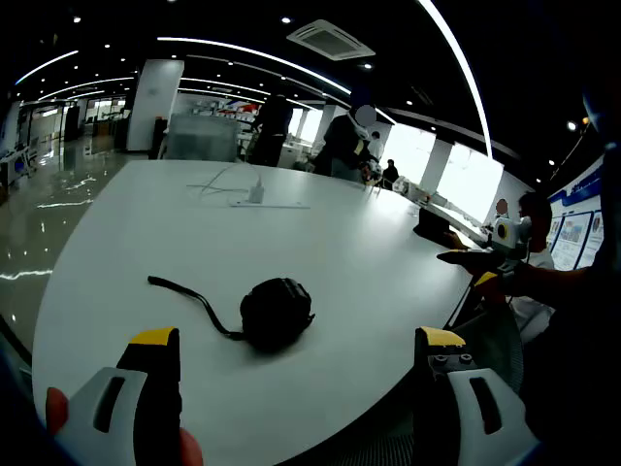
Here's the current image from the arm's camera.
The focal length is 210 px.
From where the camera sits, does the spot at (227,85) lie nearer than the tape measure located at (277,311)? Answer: nope
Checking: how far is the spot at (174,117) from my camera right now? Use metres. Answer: 0.812 metres
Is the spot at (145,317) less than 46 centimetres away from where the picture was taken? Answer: yep
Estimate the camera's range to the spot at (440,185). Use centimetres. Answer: 465.5 centimetres
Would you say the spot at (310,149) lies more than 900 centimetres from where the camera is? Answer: nope
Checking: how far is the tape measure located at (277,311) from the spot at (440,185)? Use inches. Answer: 236.7 inches
